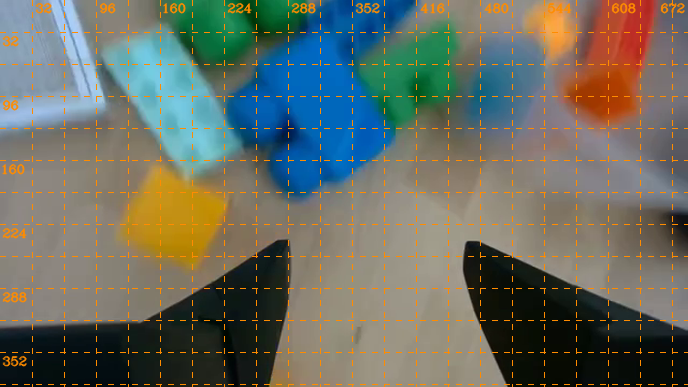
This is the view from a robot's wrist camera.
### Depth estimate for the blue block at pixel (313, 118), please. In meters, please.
I'd estimate 0.150 m.

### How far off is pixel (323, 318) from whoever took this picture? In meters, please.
It's roughly 0.183 m from the lens.

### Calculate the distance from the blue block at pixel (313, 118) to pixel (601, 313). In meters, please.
My estimate is 0.119 m.

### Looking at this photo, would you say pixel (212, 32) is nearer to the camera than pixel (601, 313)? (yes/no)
No

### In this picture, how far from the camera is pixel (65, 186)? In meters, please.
It's roughly 0.146 m from the lens.

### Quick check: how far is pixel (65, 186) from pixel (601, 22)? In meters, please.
My estimate is 0.337 m.

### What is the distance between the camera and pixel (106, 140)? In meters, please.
About 0.152 m.

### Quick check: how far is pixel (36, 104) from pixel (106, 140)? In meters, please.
~0.026 m

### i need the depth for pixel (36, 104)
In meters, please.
Somewhere near 0.131 m.

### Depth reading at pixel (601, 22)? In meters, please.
Its depth is about 0.244 m.

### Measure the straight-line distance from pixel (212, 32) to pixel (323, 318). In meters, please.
Around 0.145 m, point to point.

